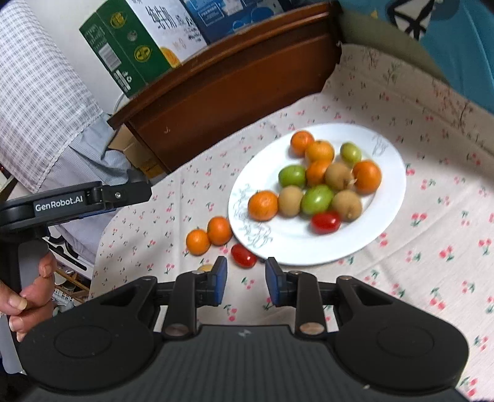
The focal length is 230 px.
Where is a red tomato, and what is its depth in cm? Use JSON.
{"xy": [243, 255], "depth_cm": 21.9}
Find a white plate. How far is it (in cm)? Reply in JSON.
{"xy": [389, 213], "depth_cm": 17.0}
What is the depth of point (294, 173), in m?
0.237
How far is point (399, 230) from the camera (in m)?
0.167
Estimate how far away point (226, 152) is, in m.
0.382
